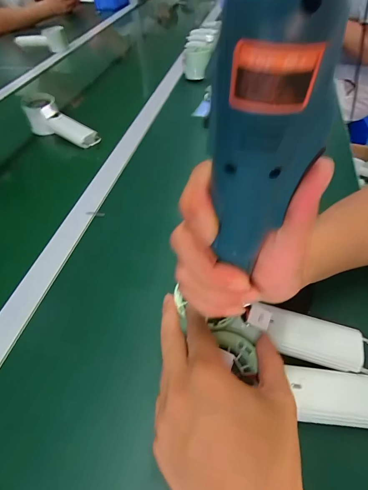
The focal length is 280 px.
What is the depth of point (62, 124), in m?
0.55
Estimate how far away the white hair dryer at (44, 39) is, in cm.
92.9
